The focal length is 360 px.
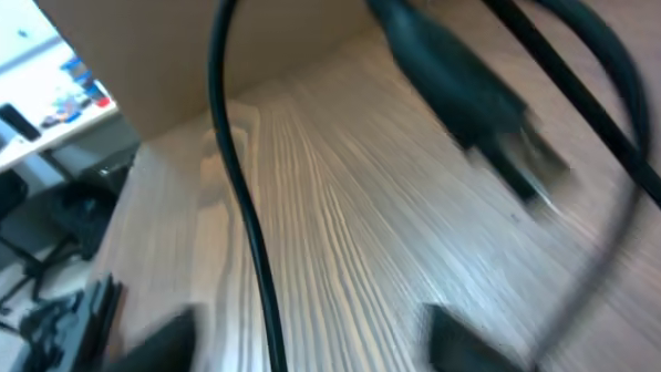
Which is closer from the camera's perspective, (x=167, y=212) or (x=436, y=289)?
(x=436, y=289)

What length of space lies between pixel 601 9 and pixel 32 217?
9.076 ft

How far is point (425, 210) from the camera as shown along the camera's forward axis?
0.918ft

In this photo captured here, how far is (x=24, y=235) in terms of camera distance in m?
2.170

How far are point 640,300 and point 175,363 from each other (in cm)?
21.8

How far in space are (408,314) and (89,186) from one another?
2457 mm

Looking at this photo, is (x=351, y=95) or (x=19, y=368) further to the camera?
(x=351, y=95)

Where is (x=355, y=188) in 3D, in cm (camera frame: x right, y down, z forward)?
(2.3, 0.3, 33.2)

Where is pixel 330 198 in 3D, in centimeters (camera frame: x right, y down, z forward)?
(0.0, 1.2, 33.4)

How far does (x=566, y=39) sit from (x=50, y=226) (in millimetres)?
2717

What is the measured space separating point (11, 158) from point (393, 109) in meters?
2.049

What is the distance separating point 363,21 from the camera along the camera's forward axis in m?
0.657

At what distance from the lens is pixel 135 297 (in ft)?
1.097

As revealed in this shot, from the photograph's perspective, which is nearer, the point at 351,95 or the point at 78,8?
the point at 351,95

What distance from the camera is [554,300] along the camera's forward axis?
0.196 metres

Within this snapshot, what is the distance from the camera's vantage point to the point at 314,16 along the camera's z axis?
2.077 ft

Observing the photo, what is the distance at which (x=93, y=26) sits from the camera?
56.2 centimetres

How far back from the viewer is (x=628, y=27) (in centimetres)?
36.2

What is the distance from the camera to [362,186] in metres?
0.330

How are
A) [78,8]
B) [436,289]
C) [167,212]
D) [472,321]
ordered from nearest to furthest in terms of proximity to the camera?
[472,321] → [436,289] → [167,212] → [78,8]

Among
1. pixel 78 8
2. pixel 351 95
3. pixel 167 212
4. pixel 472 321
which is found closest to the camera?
pixel 472 321

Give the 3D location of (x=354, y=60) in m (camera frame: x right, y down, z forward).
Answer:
(0.038, -0.200, 0.574)

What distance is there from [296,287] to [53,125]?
80.15 inches
